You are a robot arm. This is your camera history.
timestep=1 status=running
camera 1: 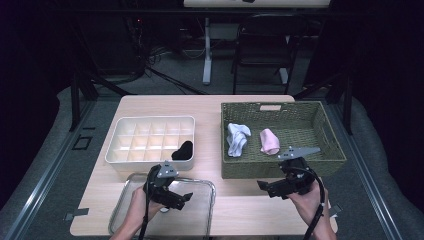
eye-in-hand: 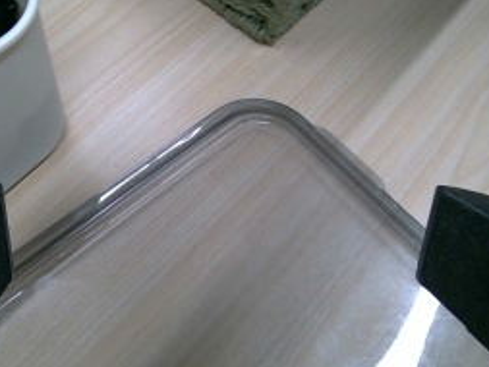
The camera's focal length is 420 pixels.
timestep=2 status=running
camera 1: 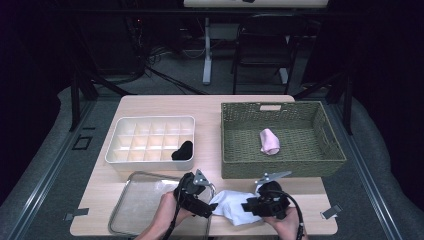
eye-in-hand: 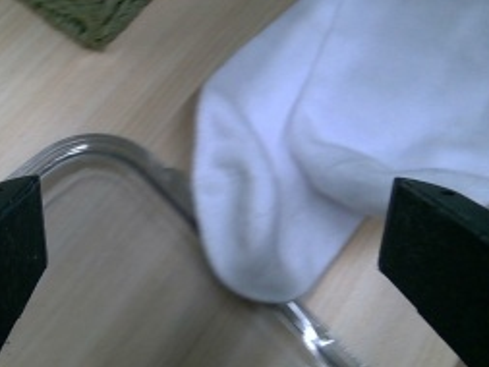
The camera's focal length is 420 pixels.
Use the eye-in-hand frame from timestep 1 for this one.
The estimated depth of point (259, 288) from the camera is 0.17 meters.
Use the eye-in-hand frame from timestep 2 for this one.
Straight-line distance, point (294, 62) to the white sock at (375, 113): 0.04 meters.
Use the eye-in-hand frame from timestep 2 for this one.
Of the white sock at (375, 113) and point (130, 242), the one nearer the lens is point (130, 242).
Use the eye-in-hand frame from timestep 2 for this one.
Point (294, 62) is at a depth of 0.18 meters.
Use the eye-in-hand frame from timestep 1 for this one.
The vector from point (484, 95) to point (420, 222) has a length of 0.09 meters.
